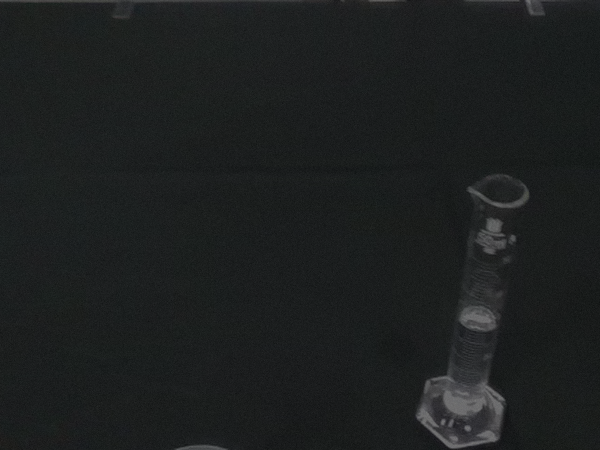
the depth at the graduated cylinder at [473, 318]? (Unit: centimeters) 49.3
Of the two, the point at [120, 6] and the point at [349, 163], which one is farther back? point at [120, 6]
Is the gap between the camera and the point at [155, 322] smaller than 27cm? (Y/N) N
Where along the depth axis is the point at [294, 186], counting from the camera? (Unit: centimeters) 76.2
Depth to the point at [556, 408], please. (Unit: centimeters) 57.3
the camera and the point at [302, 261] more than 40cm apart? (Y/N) Y
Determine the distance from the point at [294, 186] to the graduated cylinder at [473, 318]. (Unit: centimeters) 30.4
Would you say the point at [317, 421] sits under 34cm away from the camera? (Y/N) N
